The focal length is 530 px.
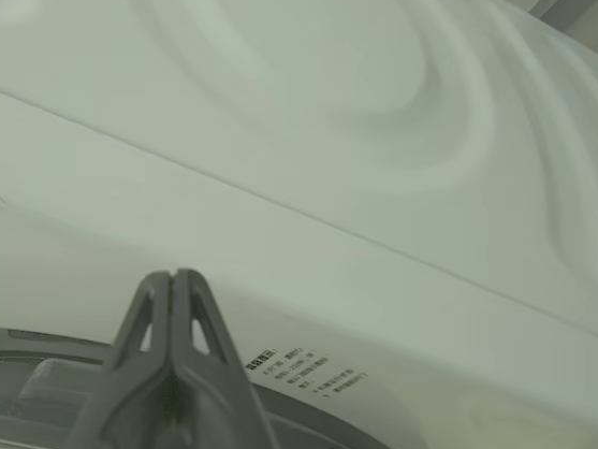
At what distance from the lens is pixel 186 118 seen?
223 mm

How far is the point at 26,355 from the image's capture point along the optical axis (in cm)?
22.6

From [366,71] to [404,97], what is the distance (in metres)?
0.03

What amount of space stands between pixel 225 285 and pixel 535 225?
0.717 feet

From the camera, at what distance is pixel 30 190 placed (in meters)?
0.16

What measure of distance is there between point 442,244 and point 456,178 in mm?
56

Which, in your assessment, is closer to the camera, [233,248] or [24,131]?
[24,131]

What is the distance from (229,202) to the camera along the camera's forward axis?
21.4 cm

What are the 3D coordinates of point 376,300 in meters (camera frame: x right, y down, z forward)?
(0.031, 0.032, 0.234)

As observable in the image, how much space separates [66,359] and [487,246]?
0.721 feet

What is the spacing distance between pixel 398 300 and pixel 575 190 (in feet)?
0.68

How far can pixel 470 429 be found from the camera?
27.9 centimetres

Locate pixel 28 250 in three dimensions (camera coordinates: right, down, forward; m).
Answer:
(-0.097, 0.010, 0.177)

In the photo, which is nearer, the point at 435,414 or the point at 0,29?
the point at 0,29

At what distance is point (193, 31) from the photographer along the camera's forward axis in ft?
0.84

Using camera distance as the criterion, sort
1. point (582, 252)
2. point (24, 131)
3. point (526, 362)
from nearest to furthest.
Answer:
point (24, 131) < point (526, 362) < point (582, 252)

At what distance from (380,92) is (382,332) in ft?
0.53

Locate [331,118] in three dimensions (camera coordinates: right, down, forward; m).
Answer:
(0.016, -0.055, 0.287)

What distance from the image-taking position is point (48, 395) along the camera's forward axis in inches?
8.50

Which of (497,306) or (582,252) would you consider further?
(582,252)

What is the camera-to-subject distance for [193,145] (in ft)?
0.71

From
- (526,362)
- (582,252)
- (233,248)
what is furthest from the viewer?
(582,252)

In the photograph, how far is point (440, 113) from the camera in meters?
0.36
